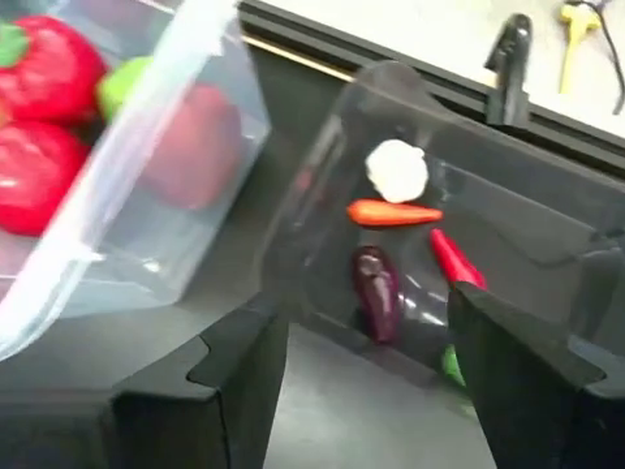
If a hand at the photo's centre reaches for the red tomato at [18, 175], does it go left or right?
1. left
2. right
Answer: 1
If the camera rolled a half turn around its lens axis, which side of the image would the red tomato at [18, 175] be on, right or left?
1. left
2. right
Answer: 2
